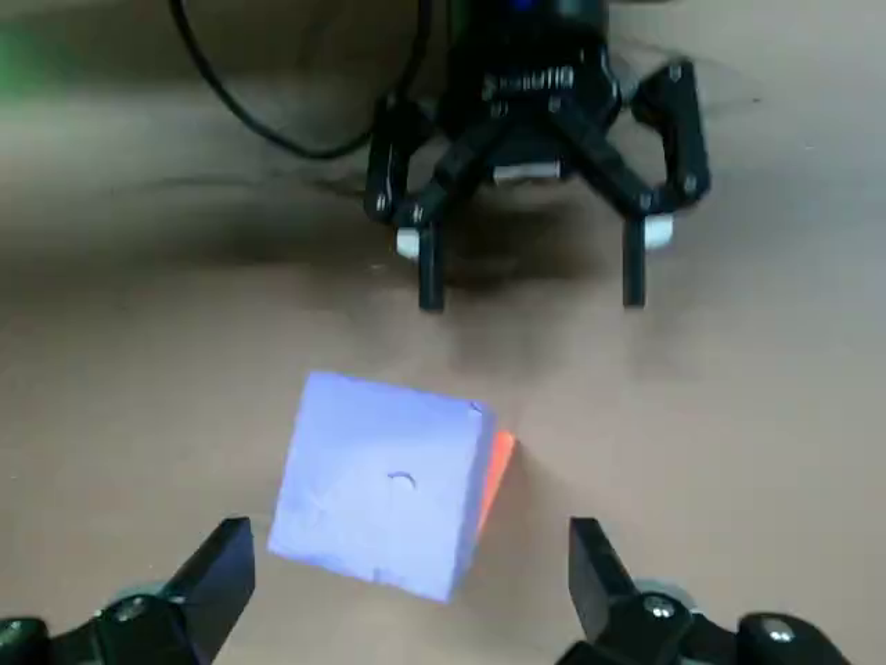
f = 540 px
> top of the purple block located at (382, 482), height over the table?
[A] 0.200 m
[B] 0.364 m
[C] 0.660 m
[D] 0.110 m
D
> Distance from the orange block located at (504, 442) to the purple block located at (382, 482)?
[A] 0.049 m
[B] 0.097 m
B
